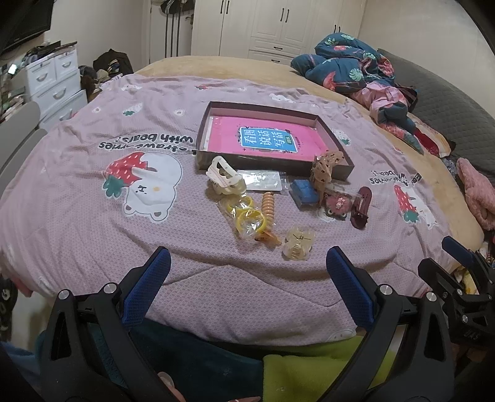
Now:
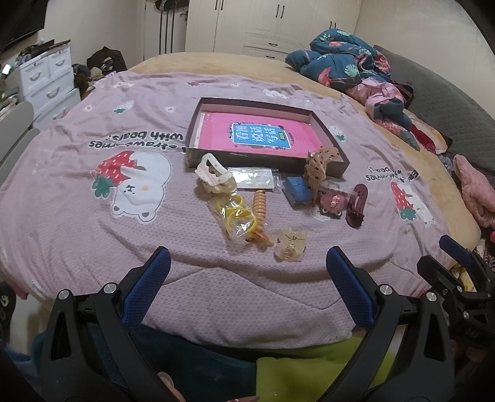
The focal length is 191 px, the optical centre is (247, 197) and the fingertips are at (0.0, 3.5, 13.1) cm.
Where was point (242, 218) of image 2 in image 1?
[252, 218]
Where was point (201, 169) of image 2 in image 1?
[212, 171]
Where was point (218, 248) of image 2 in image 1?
[229, 247]
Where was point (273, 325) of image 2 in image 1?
[281, 322]
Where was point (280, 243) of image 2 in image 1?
[288, 242]
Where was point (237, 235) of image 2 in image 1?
[247, 234]
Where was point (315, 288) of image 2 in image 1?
[321, 287]
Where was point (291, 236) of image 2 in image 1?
[298, 236]
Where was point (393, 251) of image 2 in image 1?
[396, 252]
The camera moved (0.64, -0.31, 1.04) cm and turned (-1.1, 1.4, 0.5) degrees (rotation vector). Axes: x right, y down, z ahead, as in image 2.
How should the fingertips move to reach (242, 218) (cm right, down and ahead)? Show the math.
Match in image 1: (252, 218)
Lens distortion: small
With the camera's turn undone = (252, 218) rotated by (1.1, -1.4, -0.5) degrees = (247, 214)
Disparity in x = 247 - 242 = 5 px, too small to triangulate
Depth: about 22.9 cm
Right of the camera = (x - centre x) * depth / focal length = (242 - 247) * 22.9 / 191 = -0.6 cm
Down from the camera = (y - centre y) * depth / focal length = (218 - 197) * 22.9 / 191 = 2.5 cm
Offset = (right, down, depth) - fingertips = (-0.6, 2.5, 22.9) - (0.0, 3.5, 13.1) = (-0.6, -1.0, 9.8) cm
Between the fingers? no
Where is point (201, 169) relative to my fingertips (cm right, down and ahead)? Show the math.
Match in image 1: (212, 171)
Lens distortion: small
With the camera's turn undone = (212, 171) rotated by (1.1, -1.4, -0.5) degrees = (207, 167)
Disparity in x = 207 - 201 = 6 px, too small to triangulate
Depth: about 26.9 cm
Right of the camera = (x - centre x) * depth / focal length = (201 - 247) * 26.9 / 191 = -6.5 cm
Down from the camera = (y - centre y) * depth / focal length = (169 - 197) * 26.9 / 191 = -3.9 cm
Offset = (right, down, depth) - fingertips = (-6.5, -3.9, 26.9) - (0.0, 3.5, 13.1) = (-6.5, -7.4, 13.8) cm
Between the fingers? no
